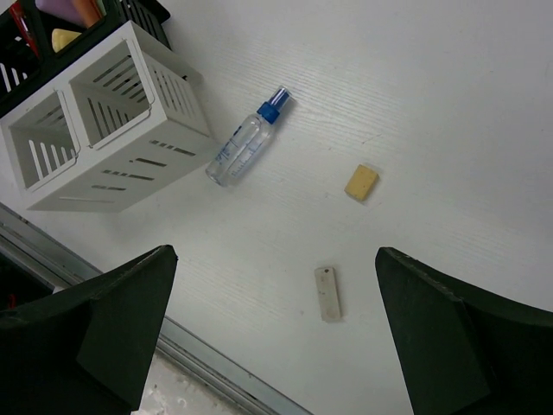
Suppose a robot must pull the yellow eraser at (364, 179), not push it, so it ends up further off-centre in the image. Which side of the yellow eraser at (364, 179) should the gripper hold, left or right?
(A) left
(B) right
(B) right
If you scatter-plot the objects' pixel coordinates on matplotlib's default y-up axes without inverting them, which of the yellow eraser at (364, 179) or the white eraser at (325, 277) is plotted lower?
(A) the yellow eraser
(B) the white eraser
(A) the yellow eraser
